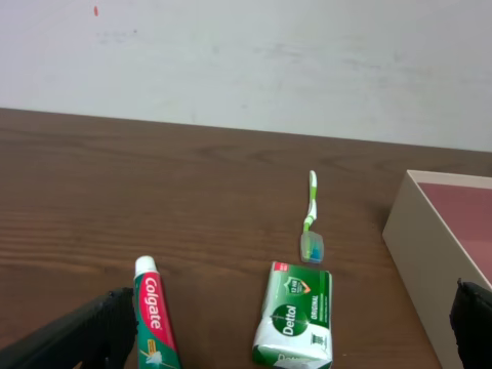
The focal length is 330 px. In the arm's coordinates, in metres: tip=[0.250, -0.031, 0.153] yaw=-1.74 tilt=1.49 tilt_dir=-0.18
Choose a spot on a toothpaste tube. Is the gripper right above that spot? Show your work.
Toothpaste tube: at (156, 341)
Going straight down, the gripper lands: below the picture
Offset right in the picture ≈ -0.068 m
Offset up in the picture ≈ 0.080 m
Picture right, in the arm's axes = (cos(yaw), sin(yaw)) = (cos(-1.74), sin(-1.74)) = (-0.168, -0.986)
Picture up, in the arm's axes = (-sin(yaw), cos(yaw)) = (0.986, -0.168)
Move = offset right × picture right + offset up × picture up = -0.068 × (-0.168, -0.986) + 0.080 × (0.986, -0.168) = (0.090, 0.054) m
Target = tip + move = (0.250, -0.031) + (0.090, 0.054) = (0.340, 0.023) m
Distance to move = √(0.090² + 0.054²) = 0.105 m
Lined up (within 0.02 m)? 0.105 ≥ 0.02, so no
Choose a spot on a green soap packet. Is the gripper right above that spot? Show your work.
Green soap packet: at (292, 343)
Going straight down, the gripper lands: below the picture
Offset right in the picture ≈ 0.028 m
Offset up in the picture ≈ 0.080 m
Picture right, in the arm's axes = (cos(yaw), sin(yaw)) = (cos(-1.74), sin(-1.74)) = (-0.168, -0.986)
Picture up, in the arm's axes = (-sin(yaw), cos(yaw)) = (0.986, -0.168)
Move = offset right × picture right + offset up × picture up = 0.028 × (-0.168, -0.986) + 0.080 × (0.986, -0.168) = (0.074, -0.041) m
Target = tip + move = (0.250, -0.031) + (0.074, -0.041) = (0.324, -0.072) m
Distance to move = √(0.074² + (-0.041)²) = 0.085 m
Lined up (within 0.02 m)? 0.085 ≥ 0.02, so no
